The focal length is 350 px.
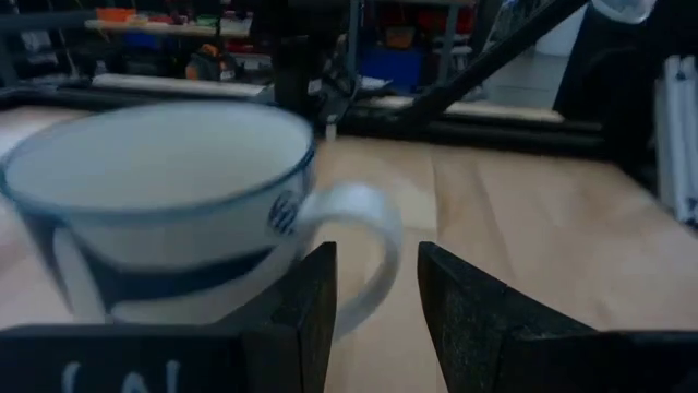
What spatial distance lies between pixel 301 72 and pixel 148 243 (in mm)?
350

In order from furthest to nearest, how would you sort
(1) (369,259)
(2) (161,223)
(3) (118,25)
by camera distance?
1. (3) (118,25)
2. (1) (369,259)
3. (2) (161,223)

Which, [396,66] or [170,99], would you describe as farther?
[396,66]

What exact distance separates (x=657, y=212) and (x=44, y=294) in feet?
1.504

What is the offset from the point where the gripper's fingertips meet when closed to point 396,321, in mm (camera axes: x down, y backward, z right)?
(47, -82, 14)

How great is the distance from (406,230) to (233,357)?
23.7 cm

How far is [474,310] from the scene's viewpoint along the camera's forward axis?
69mm

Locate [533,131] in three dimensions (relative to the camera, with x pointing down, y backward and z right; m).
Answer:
(-0.079, -0.404, 0.210)

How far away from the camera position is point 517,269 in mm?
234

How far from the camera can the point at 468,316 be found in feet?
0.238

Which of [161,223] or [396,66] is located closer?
[161,223]

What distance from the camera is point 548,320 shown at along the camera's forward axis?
0.061m

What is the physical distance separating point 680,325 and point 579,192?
0.159 meters

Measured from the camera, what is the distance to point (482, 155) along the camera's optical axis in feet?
1.300

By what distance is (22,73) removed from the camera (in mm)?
2746

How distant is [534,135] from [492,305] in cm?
38.8

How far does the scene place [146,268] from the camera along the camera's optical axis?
0.078 meters

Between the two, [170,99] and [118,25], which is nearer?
[170,99]

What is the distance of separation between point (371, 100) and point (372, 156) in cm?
11.5

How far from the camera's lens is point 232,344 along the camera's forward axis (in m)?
0.035

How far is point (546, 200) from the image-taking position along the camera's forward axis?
0.318 meters

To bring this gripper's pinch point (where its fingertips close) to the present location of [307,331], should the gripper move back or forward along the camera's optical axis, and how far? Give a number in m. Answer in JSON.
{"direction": "back", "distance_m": 0.046}

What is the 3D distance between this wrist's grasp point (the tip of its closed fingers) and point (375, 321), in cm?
9.3

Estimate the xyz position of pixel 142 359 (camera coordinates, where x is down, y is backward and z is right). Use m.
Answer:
(0.016, -0.035, -0.021)

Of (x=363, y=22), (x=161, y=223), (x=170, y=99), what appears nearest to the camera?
(x=161, y=223)

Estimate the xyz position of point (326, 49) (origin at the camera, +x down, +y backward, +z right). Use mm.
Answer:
(-169, -394, -28)

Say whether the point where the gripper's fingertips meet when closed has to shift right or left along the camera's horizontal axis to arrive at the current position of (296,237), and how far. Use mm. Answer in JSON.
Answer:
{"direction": "left", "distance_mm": 25}
